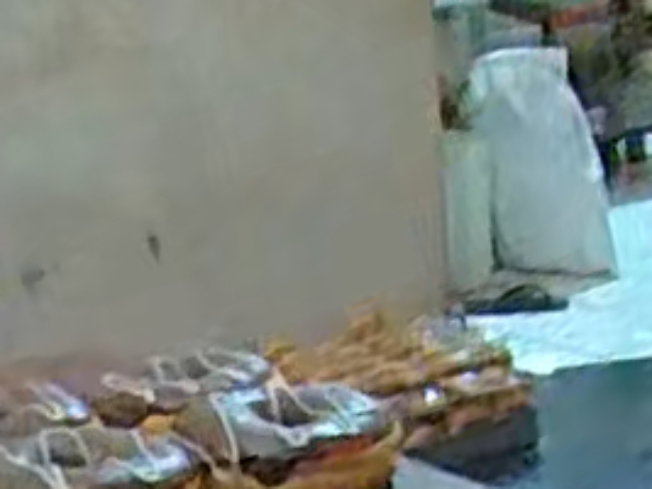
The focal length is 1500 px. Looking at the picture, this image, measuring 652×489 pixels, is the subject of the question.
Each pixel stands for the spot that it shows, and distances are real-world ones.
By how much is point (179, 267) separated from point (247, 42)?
1.231 feet

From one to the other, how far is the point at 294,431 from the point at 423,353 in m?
1.939

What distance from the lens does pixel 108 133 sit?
2.378 metres

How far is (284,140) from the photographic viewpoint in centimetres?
247.3

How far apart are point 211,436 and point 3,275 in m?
1.800

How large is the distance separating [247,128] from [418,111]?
289 millimetres

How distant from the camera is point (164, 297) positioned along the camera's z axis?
246.6 centimetres

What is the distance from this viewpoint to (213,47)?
7.909 feet

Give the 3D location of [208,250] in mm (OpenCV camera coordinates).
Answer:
(-190, 11, 2478)

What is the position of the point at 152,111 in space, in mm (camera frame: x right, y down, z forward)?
(-269, -206, 2401)

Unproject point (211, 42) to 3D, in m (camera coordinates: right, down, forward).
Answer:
(-0.178, -0.314, 2.408)

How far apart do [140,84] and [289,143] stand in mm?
258

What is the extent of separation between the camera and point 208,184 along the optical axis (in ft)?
8.055

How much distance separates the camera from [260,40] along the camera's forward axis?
2.425 metres

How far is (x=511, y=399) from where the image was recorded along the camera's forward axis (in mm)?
2376

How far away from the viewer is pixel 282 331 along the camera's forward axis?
8.278 feet

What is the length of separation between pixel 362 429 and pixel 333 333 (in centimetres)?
191.9

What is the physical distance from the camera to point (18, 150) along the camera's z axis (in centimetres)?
230.6
